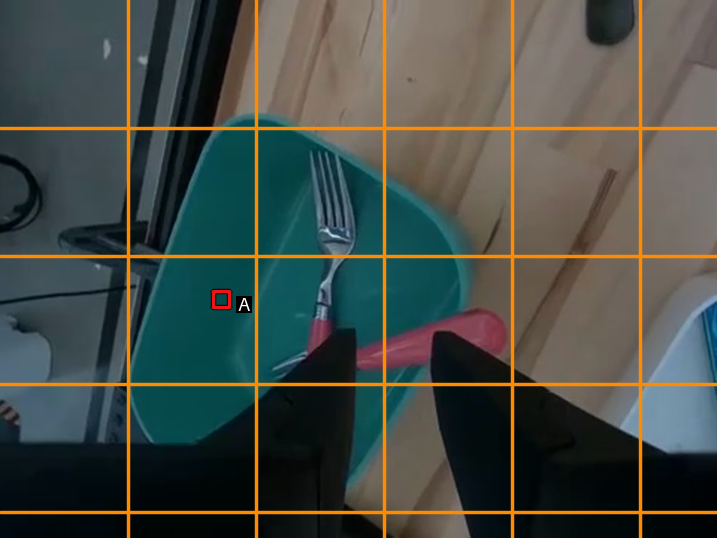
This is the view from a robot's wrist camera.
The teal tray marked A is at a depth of 31 centimetres.
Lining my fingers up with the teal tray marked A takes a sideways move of 10 centimetres left.
